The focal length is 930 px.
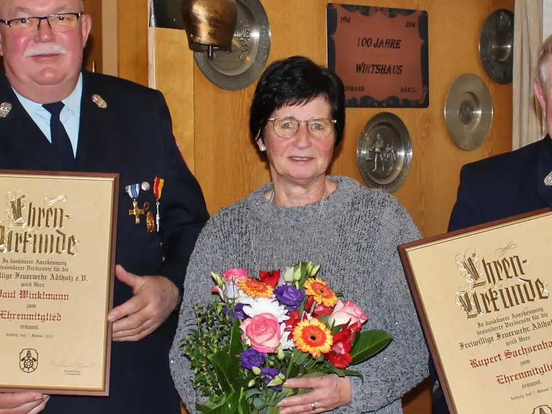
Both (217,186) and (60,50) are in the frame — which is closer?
(60,50)

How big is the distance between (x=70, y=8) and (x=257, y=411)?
1.15m

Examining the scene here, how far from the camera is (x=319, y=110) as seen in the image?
7.38ft

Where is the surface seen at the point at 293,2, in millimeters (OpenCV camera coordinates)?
(67, -783, 3609)

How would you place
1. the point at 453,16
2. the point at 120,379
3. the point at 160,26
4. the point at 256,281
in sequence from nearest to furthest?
the point at 256,281 → the point at 120,379 → the point at 160,26 → the point at 453,16

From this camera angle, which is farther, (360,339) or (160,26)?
(160,26)

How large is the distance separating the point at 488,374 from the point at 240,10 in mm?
1986

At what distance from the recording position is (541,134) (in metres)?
4.00

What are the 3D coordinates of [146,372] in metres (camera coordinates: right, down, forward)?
(-0.34, 0.43, 2.40)

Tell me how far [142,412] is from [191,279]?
40cm

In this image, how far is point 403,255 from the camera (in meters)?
1.92

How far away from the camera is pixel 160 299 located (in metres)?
2.31

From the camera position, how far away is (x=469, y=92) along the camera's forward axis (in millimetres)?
4156

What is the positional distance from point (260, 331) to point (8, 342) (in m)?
0.66

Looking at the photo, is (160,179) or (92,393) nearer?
(92,393)

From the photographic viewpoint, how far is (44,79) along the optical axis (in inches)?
93.1

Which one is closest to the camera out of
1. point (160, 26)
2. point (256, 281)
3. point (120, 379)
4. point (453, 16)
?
point (256, 281)

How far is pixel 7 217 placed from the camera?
2158 mm

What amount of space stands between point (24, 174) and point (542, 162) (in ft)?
3.84

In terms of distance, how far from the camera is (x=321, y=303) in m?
1.89

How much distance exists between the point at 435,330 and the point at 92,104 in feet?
3.67

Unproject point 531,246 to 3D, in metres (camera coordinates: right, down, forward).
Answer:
(0.52, 0.08, 1.89)

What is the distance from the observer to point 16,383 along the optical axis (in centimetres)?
212
